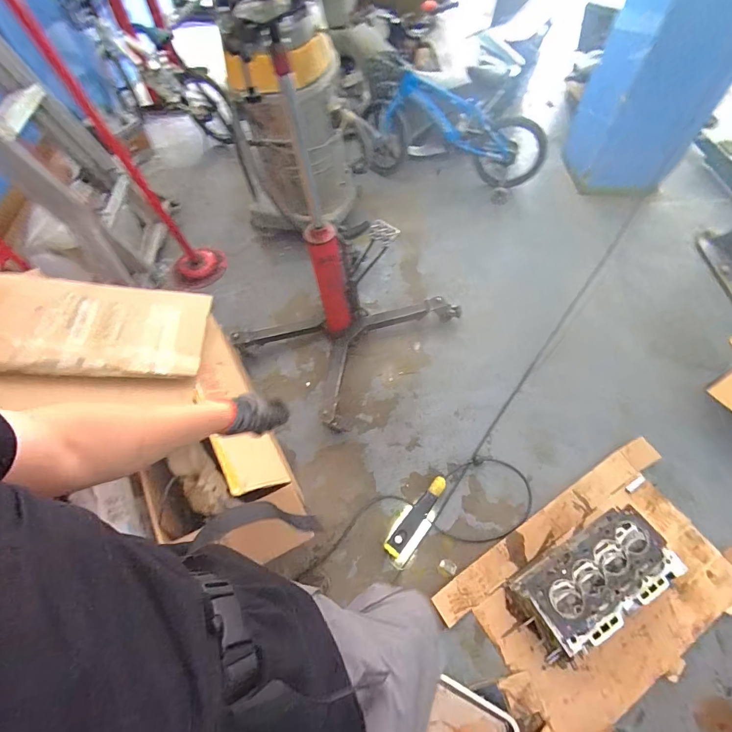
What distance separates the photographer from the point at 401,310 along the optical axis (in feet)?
5.956

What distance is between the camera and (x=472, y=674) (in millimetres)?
1178

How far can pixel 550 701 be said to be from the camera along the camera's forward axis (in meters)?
1.149

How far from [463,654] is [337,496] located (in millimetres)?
629

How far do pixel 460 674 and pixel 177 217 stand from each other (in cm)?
273.9

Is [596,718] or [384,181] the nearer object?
[596,718]

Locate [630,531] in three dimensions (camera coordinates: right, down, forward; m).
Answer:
(0.817, 0.511, 1.198)

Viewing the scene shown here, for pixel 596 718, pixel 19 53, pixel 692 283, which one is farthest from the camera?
pixel 692 283

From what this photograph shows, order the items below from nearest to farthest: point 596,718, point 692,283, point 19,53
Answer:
point 596,718, point 19,53, point 692,283

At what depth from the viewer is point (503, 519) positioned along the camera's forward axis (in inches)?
55.34

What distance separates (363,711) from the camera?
18.63 inches

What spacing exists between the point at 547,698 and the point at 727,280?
2038 mm

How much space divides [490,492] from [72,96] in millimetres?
2274

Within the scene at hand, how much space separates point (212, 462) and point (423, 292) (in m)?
1.303

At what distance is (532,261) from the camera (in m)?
2.027

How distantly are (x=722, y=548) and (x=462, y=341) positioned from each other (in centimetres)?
120.4

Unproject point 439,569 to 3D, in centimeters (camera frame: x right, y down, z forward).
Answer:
(25.0, 69.0, 131.6)

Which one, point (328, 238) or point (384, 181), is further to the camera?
point (384, 181)

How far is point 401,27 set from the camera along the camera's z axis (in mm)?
2030

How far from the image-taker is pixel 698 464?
152.5 centimetres

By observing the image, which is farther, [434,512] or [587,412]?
[587,412]

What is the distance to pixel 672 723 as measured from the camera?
123.6 cm

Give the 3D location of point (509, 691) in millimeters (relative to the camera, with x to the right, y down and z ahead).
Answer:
(431, 979, 1166)
